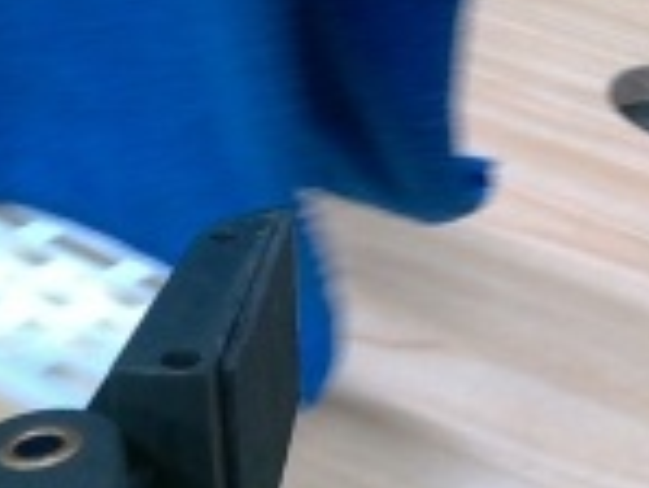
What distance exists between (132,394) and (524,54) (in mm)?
313

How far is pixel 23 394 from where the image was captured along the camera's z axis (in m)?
0.238

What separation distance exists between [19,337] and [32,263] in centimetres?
2.6

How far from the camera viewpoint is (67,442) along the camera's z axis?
0.073 metres

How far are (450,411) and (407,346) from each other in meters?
0.024

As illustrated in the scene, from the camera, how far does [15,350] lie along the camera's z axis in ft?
0.813

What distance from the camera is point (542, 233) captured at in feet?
0.940

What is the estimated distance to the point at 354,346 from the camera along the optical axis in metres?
0.254

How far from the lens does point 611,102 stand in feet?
1.137

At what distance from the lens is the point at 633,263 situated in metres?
0.276

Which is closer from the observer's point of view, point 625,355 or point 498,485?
point 498,485

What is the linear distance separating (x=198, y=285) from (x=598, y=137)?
25.9cm

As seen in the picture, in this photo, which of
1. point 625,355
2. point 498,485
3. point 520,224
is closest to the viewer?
point 498,485

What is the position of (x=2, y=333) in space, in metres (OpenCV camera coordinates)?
(-0.082, 0.023, 0.252)

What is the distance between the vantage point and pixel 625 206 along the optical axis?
11.62 inches

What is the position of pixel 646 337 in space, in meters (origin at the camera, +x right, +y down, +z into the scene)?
(0.089, 0.026, 0.254)

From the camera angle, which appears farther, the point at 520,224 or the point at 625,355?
the point at 520,224

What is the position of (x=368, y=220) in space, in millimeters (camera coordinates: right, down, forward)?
(14, -7, 291)

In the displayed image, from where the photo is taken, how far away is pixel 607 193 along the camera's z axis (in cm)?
30.0

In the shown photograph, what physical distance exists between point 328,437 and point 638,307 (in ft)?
0.321

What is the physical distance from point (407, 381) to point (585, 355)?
49mm

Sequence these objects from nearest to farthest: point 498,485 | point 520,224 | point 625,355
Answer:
point 498,485, point 625,355, point 520,224
